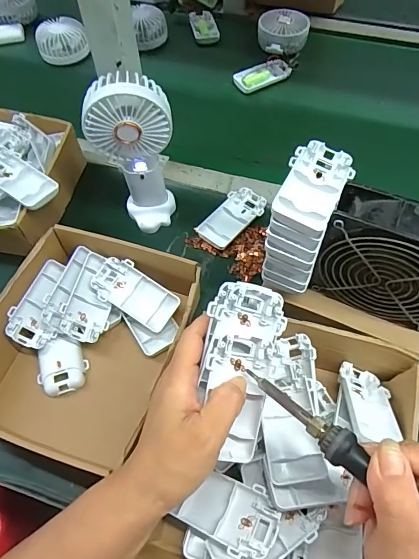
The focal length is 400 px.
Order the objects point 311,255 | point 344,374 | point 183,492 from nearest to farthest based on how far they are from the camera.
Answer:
point 183,492 < point 311,255 < point 344,374

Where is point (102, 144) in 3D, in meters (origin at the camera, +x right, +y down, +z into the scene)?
(-0.112, -0.141, 0.417)

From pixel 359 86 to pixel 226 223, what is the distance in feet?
1.20

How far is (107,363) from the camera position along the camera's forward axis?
438 mm

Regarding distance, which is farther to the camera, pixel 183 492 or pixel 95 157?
pixel 95 157

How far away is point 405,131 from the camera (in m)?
0.62

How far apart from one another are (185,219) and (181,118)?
188mm

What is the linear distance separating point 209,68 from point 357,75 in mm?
250

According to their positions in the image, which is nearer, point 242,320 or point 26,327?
point 242,320

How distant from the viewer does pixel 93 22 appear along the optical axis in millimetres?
392

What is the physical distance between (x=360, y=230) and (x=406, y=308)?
0.10 m

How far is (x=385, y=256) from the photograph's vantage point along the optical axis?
0.33 metres

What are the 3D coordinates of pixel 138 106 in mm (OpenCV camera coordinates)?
(-68, -166, 382)

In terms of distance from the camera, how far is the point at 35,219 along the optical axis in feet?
1.52

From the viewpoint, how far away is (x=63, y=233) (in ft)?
1.45

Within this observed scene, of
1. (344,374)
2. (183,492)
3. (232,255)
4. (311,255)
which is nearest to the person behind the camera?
(183,492)

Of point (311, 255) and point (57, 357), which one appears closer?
point (311, 255)

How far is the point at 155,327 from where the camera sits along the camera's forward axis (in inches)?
16.73

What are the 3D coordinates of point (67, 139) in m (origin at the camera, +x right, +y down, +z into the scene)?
(-0.181, -0.179, 0.511)

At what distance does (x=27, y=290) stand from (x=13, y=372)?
0.09 metres

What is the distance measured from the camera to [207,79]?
676mm

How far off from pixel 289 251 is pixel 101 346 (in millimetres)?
231

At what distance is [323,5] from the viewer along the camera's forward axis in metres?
0.76
